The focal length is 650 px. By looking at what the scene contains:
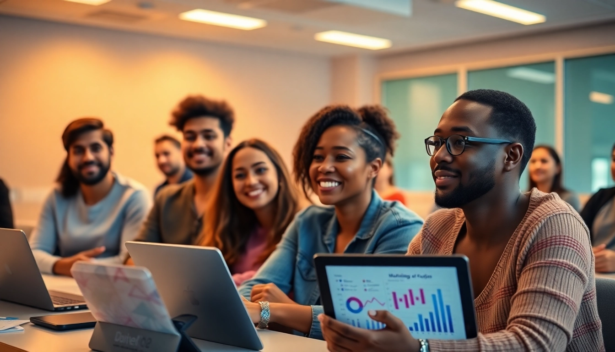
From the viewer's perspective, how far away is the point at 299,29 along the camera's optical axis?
251 inches

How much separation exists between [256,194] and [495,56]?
489 cm

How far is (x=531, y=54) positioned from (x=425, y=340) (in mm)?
6017

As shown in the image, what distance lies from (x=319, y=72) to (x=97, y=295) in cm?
684

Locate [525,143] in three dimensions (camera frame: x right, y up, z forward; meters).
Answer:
(0.55, 0.08, 1.64)

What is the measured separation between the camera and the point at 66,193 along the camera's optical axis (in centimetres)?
350

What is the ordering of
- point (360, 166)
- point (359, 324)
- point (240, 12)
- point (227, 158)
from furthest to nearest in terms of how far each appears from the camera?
point (240, 12), point (227, 158), point (360, 166), point (359, 324)

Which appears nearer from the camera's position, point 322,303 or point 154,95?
point 322,303

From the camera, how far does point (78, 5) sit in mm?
5410

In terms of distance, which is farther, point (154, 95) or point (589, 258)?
point (154, 95)

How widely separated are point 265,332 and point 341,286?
52cm

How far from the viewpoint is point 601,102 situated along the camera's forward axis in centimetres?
627

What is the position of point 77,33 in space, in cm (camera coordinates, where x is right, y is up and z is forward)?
(-220, 136, 622)

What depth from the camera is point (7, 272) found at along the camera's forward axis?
2.15 m

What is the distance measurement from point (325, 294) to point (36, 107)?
5326mm

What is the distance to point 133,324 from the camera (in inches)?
59.0

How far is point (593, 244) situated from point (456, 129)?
7.83ft

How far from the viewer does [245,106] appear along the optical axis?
7.46m

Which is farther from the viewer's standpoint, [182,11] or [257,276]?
[182,11]

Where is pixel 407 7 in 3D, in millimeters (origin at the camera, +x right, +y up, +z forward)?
(842, 1415, 5480)

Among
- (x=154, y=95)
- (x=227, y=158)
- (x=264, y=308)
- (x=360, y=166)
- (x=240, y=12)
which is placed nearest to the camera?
(x=264, y=308)

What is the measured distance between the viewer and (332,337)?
1333mm

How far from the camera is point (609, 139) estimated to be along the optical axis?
20.4ft
